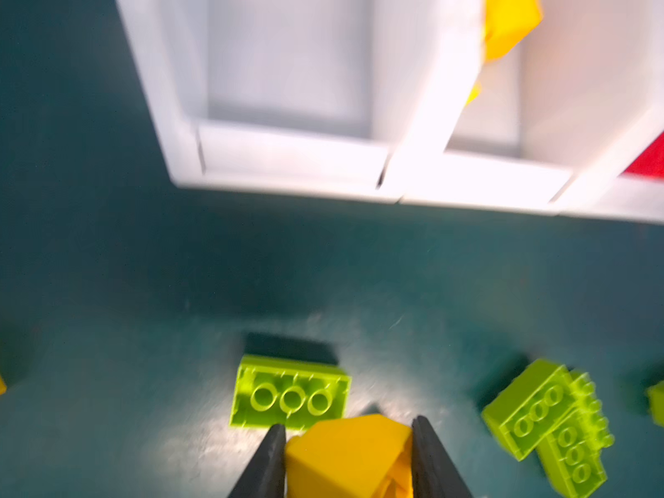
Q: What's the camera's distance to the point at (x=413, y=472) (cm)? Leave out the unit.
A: 7.9
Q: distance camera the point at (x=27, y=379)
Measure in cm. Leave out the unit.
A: 14.7
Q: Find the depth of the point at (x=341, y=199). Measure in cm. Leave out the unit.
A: 18.7
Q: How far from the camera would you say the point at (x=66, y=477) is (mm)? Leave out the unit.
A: 146
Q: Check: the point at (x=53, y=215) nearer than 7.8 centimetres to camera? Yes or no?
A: no
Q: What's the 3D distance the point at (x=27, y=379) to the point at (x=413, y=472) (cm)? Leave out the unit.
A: 19.7
